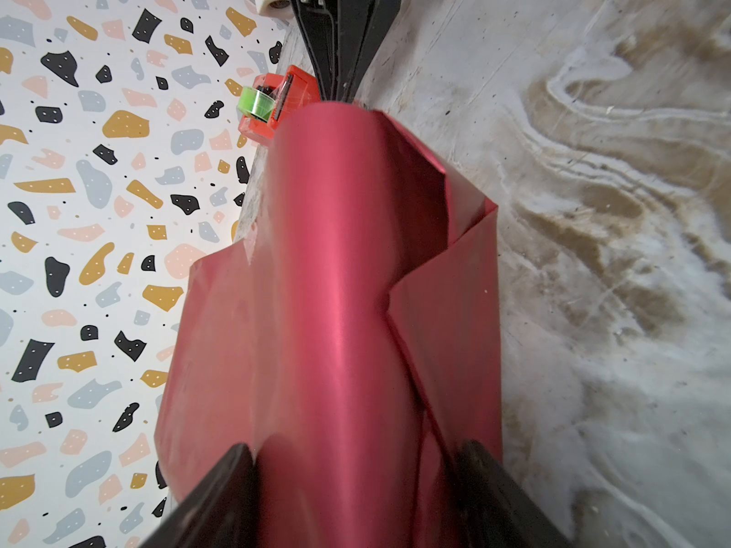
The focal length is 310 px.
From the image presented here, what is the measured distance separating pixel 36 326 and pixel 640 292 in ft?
2.02

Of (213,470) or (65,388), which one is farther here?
(65,388)

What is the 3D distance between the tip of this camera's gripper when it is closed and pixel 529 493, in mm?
60

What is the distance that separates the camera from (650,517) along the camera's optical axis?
79 mm

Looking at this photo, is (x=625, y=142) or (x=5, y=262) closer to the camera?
(x=625, y=142)

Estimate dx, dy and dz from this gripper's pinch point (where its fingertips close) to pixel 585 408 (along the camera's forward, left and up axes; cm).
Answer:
(0.4, -7.2, 1.6)

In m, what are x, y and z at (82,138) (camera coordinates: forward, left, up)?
(0.449, 0.415, 0.186)

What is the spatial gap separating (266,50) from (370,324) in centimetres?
73.5

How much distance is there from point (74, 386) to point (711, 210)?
632 millimetres

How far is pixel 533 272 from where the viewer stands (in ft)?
0.39

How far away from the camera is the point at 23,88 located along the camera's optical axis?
0.42m

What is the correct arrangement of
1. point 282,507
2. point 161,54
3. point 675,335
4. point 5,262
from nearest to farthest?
point 282,507, point 675,335, point 5,262, point 161,54

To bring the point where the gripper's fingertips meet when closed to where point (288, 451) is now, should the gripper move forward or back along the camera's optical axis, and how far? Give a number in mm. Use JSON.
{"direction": "back", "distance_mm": 25}

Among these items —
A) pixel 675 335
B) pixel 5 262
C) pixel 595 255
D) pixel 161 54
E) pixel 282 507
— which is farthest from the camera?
pixel 161 54

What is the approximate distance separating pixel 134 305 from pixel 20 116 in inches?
10.69

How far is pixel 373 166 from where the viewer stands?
0.08 meters

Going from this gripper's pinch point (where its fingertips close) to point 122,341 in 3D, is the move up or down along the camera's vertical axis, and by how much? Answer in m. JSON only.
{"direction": "down", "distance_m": 0.042}

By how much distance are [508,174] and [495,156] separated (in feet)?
0.04

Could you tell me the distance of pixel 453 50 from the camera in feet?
0.64

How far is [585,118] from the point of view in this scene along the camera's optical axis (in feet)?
0.40

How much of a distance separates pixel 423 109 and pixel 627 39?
0.343 feet

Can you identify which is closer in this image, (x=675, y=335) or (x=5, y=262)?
(x=675, y=335)

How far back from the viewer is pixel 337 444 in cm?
6.1

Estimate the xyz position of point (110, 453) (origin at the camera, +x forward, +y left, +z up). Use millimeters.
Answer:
(436, 382, -251)

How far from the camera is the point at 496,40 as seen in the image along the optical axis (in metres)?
0.17

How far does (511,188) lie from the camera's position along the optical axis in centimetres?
13.8

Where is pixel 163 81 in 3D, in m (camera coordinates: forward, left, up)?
(0.519, 0.337, 0.299)
